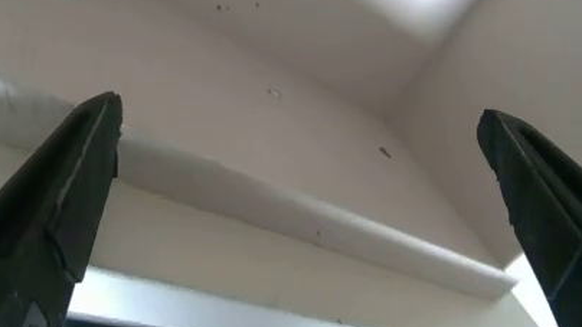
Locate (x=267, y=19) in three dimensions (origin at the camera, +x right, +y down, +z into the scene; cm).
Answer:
(-1.3, -7.8, 25.0)

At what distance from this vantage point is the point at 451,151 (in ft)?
0.847

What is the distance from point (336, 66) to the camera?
0.907 ft

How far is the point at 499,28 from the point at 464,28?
0.075 ft

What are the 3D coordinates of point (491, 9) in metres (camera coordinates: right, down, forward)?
(0.115, -0.089, 0.270)

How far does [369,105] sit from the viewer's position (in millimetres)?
295

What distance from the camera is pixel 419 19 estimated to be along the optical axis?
277mm

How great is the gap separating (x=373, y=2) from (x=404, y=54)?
4.0 centimetres

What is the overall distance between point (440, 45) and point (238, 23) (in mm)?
127

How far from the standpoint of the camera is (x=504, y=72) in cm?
25.2

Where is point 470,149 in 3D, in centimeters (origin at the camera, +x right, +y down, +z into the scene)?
(9.3, -0.8, 25.0)

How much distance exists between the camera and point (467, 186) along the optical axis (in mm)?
245

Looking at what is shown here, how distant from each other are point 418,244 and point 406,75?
13.2 cm

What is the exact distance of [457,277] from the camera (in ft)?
0.693

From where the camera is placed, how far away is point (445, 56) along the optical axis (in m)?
0.285

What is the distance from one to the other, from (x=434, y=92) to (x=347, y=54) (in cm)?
5.7

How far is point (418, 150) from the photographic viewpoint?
0.900 ft

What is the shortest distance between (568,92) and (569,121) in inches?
0.57
